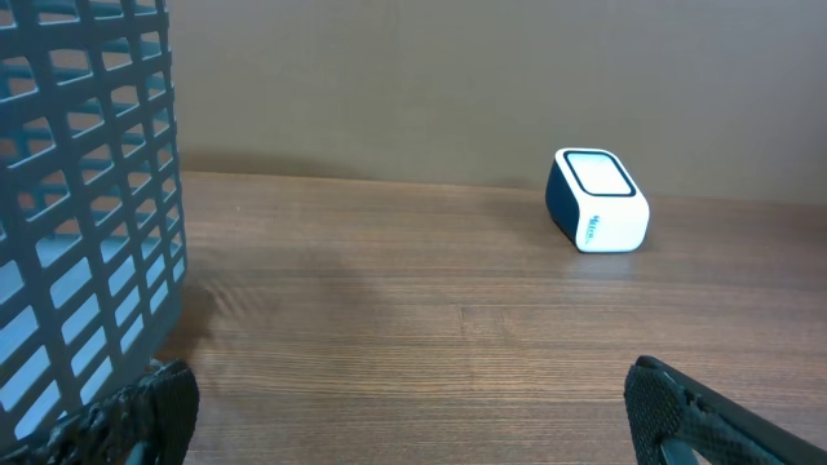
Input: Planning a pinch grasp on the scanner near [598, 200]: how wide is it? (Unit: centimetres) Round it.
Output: 12 cm
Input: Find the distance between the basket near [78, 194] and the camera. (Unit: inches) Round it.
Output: 7 in
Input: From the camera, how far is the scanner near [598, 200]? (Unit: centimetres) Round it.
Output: 47 cm
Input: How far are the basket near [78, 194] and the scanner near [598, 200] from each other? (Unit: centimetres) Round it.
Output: 46 cm
